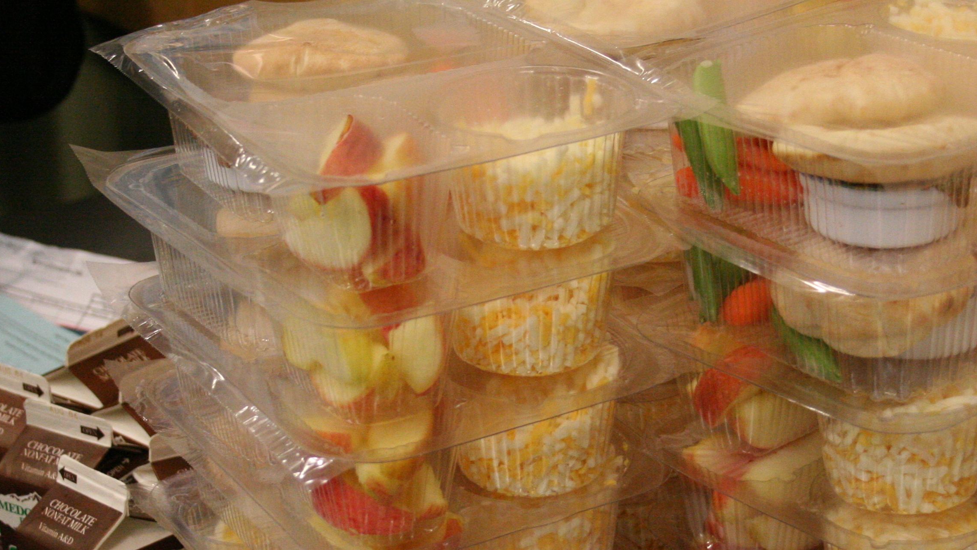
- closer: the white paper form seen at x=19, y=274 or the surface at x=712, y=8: The surface at x=712, y=8
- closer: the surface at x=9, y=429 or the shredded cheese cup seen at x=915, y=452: The shredded cheese cup seen at x=915, y=452
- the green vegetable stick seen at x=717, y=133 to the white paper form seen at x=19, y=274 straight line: 68.7 centimetres
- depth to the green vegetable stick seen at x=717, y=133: 62.1 centimetres
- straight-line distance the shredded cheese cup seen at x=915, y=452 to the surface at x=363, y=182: 26.1 centimetres
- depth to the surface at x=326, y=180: 55.4 centimetres
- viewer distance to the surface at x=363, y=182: 55.7 centimetres
